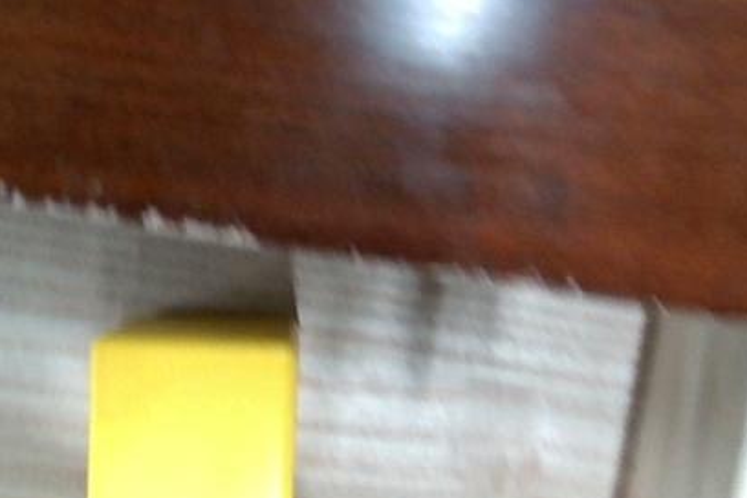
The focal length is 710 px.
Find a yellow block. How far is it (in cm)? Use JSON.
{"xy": [191, 473], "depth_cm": 17.0}
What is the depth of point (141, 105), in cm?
12.6
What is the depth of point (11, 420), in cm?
21.6
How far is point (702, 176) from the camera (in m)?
0.13
